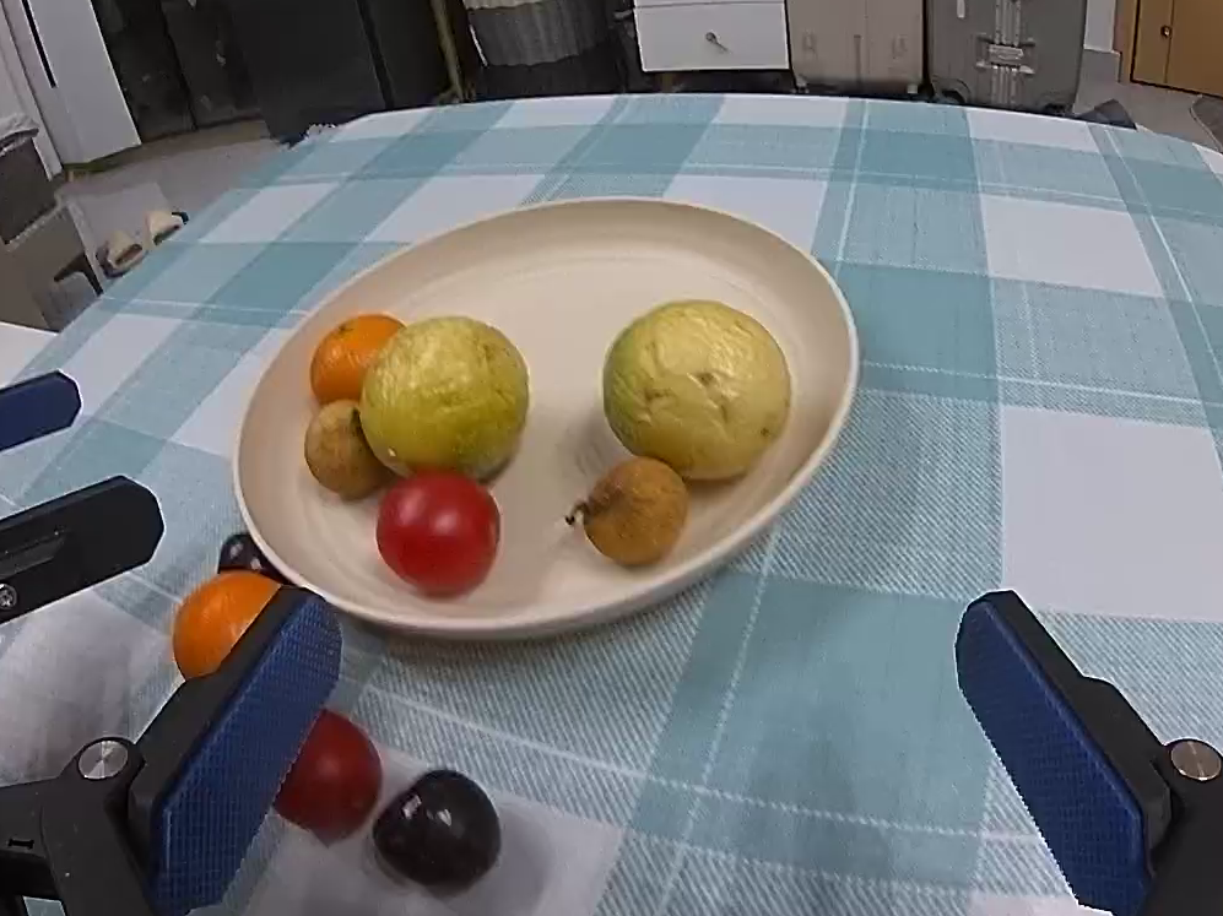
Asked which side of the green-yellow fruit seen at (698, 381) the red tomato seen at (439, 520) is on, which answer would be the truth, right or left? Left.
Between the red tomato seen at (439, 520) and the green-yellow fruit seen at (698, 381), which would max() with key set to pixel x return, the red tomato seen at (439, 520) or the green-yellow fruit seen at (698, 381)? The green-yellow fruit.
